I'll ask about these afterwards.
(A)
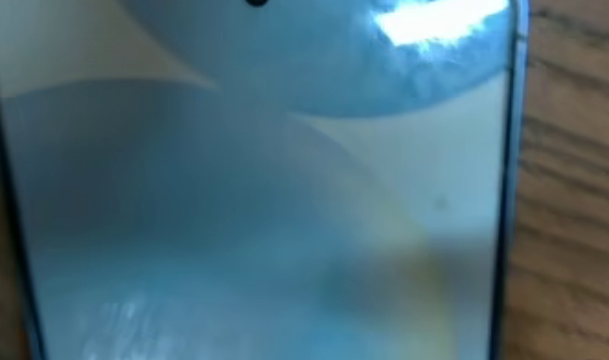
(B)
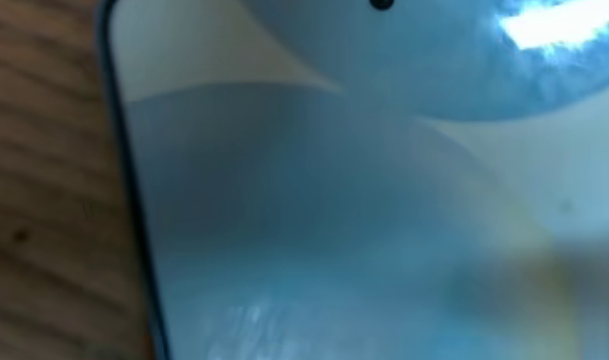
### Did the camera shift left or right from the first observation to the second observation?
left

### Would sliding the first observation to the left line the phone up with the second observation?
no

